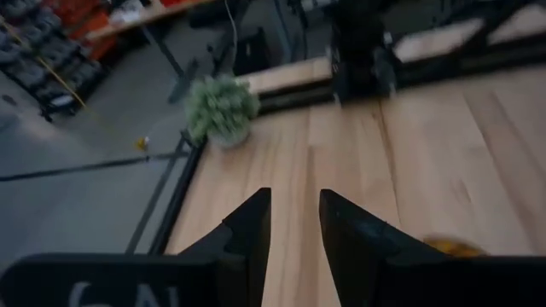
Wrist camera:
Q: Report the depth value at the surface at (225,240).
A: In camera coordinates, the surface at (225,240) has a depth of 6.4 centimetres.
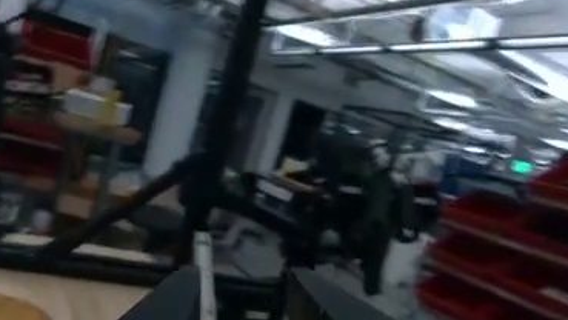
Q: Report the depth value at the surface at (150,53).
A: In camera coordinates, the surface at (150,53) has a depth of 513.7 centimetres.
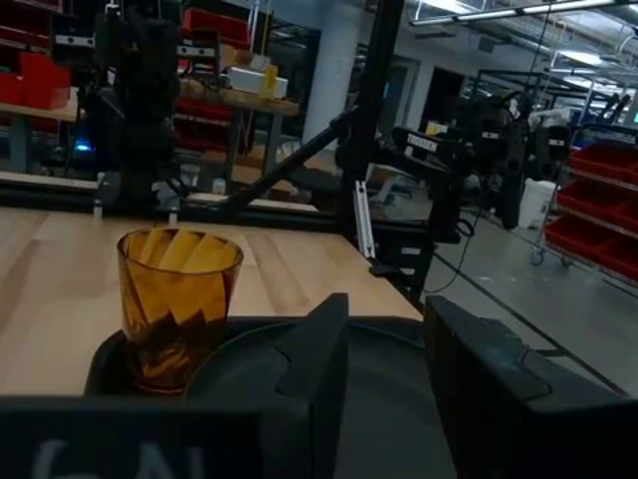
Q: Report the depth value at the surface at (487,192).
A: In camera coordinates, the surface at (487,192) has a depth of 78.7 centimetres.
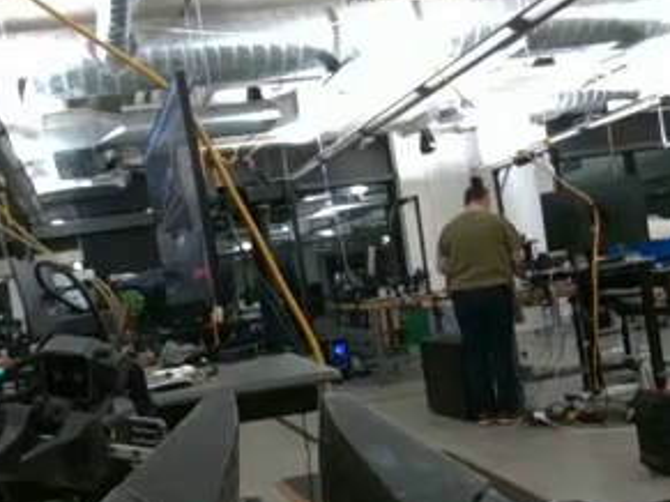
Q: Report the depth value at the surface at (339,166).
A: In camera coordinates, the surface at (339,166) has a depth of 546.4 centimetres.
